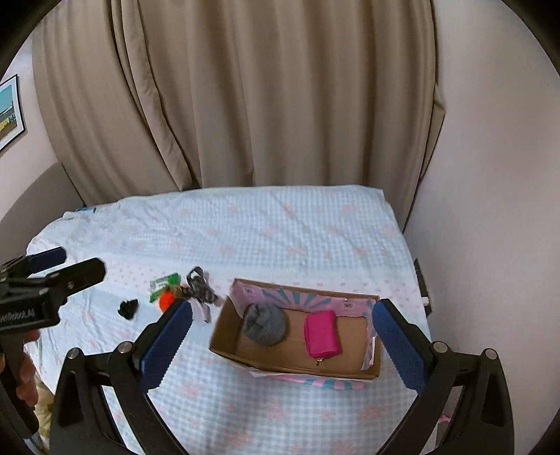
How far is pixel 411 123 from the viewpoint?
24.88 inches

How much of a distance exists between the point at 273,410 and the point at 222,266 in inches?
16.83

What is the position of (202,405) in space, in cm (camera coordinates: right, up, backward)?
(-17.2, -38.0, -34.8)

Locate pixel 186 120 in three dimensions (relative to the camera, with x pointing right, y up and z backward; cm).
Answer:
(-40.2, 50.4, -77.1)

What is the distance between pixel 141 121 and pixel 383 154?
106.2 centimetres

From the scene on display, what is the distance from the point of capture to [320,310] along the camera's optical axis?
469 millimetres

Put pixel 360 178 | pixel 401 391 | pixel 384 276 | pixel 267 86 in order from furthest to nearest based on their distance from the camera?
1. pixel 360 178
2. pixel 267 86
3. pixel 384 276
4. pixel 401 391

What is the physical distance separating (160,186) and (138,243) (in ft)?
1.23

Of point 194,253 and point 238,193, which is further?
point 238,193

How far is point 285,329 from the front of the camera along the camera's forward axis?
17.37 inches

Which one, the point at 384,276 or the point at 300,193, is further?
the point at 300,193

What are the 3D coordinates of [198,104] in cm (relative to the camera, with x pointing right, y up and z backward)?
(-30.5, 50.2, -66.3)

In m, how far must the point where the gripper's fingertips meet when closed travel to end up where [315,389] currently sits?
0.37

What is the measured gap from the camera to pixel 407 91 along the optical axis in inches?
21.49

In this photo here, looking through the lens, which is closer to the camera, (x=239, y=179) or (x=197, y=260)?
(x=197, y=260)

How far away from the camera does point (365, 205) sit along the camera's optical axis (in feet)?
2.36

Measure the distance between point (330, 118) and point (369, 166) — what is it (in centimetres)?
29.7

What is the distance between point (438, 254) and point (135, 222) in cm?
125.3

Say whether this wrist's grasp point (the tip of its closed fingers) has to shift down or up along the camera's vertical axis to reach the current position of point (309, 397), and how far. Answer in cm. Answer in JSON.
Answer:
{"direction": "down", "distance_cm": 29.6}

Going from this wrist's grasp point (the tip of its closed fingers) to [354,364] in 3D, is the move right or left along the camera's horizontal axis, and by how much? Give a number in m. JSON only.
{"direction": "right", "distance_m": 0.162}

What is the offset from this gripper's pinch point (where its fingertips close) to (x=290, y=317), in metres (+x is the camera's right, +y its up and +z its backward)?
(0.026, -0.157, -0.360)

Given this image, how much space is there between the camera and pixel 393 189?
0.86 m

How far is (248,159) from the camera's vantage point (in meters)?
0.95

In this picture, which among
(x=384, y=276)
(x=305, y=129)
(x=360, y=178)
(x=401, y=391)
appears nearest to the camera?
(x=401, y=391)

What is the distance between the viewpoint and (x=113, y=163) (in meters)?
0.86

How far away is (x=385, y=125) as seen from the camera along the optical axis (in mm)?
700

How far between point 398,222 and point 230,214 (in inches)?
30.06
